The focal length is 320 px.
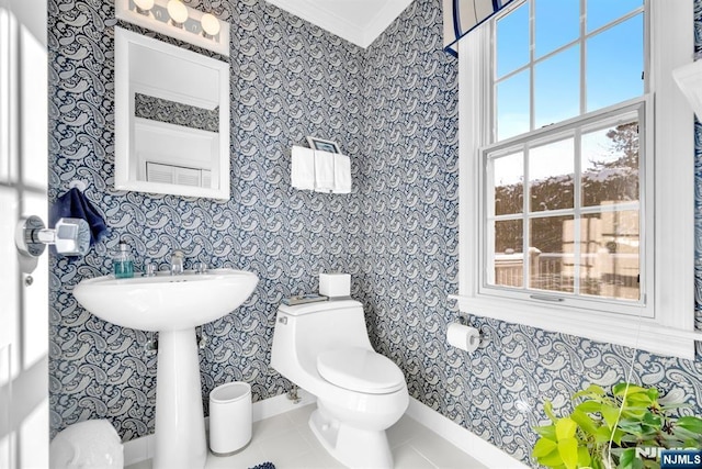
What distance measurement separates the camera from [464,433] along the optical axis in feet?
5.09

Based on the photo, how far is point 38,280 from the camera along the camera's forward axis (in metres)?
0.57

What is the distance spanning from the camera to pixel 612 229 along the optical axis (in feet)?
3.71

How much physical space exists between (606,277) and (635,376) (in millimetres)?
328

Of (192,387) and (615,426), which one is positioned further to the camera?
(192,387)

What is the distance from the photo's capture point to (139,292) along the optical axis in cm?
110

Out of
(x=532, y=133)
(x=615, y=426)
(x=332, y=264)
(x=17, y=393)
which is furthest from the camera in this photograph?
(x=332, y=264)

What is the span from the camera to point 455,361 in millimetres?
1601

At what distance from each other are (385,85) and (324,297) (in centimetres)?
140

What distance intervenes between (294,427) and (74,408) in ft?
3.29

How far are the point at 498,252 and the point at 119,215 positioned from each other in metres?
1.78

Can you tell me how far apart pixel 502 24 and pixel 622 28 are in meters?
0.53

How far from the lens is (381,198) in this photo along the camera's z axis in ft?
6.83

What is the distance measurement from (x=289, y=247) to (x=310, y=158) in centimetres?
55

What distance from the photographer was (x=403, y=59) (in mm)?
1918

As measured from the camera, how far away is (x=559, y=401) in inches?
47.2

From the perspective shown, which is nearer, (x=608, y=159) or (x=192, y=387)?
(x=608, y=159)

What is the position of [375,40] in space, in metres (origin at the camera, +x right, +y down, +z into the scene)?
(0.17, -1.31, 2.14)

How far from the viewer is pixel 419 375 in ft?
5.92

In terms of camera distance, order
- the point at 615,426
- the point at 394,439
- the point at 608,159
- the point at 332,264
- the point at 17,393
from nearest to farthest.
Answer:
1. the point at 17,393
2. the point at 615,426
3. the point at 608,159
4. the point at 394,439
5. the point at 332,264

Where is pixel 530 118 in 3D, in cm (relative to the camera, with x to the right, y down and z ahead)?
(78, -51, 139)

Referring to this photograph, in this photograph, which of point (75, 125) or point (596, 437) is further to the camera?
point (75, 125)

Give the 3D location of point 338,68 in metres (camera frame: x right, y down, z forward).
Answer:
(-0.09, -1.12, 2.15)
